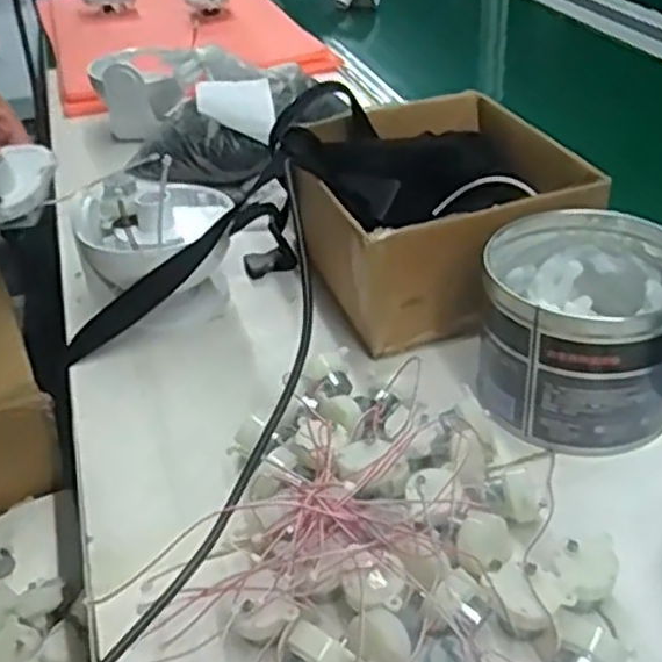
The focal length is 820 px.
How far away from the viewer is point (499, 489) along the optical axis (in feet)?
1.493

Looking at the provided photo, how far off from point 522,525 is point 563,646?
83mm

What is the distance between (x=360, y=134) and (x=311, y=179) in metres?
0.104

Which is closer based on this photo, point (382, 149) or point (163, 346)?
point (163, 346)

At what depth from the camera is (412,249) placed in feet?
1.784

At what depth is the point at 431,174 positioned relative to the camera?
2.230 feet

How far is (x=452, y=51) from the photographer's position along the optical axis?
7.846 feet

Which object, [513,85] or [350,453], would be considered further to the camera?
[513,85]

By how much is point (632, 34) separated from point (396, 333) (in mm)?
875

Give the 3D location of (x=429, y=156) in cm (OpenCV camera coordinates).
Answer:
(8.3, -14.8, 68.7)

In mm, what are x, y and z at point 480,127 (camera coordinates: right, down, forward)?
(130, -178, 708)

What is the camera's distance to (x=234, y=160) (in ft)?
2.586

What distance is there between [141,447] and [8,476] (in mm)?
221

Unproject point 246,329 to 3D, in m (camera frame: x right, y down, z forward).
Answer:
(-0.066, -0.002, 0.643)

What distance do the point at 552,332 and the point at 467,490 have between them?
0.104m

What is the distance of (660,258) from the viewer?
531mm

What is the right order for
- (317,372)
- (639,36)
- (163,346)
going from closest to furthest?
(317,372)
(163,346)
(639,36)

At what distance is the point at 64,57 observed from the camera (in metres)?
1.207

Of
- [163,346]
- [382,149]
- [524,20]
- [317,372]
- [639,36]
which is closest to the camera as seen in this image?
[317,372]

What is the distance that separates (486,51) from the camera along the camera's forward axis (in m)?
1.595

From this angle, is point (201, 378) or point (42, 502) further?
point (42, 502)

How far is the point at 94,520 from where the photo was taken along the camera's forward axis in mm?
493

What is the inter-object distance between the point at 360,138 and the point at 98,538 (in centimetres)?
38.3
